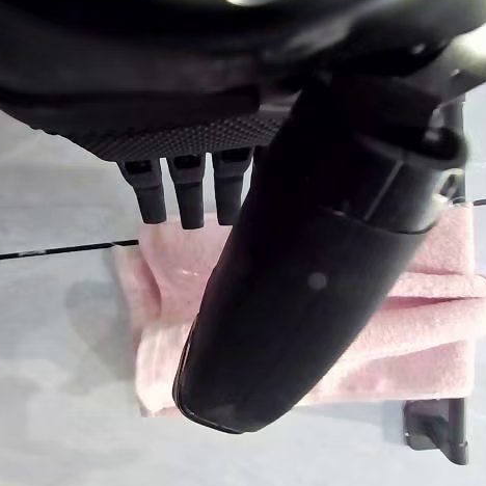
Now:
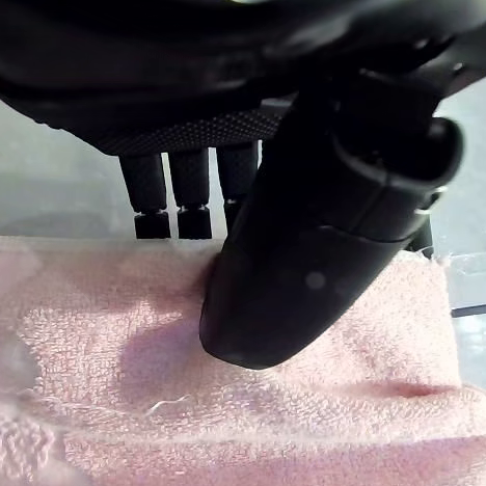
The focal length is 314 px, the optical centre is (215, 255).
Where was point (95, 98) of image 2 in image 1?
on the gripper
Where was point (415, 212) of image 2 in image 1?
on the gripper
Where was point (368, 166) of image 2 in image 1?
on the gripper
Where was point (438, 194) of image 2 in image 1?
on the gripper
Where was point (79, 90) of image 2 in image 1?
on the gripper
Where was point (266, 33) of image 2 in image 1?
on the gripper
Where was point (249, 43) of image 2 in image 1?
on the gripper
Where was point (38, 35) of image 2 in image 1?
on the gripper
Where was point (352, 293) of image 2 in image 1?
on the gripper
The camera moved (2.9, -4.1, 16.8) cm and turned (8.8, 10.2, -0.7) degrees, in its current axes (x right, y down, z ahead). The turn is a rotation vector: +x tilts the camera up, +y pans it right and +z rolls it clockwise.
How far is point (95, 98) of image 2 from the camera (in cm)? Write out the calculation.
Match in image 1: it moves with the camera, so can't triangulate
Estimated depth ≈ 5.2 cm
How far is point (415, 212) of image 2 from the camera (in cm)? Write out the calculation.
Match in image 1: it moves with the camera, so can't triangulate
Estimated depth ≈ 5.1 cm
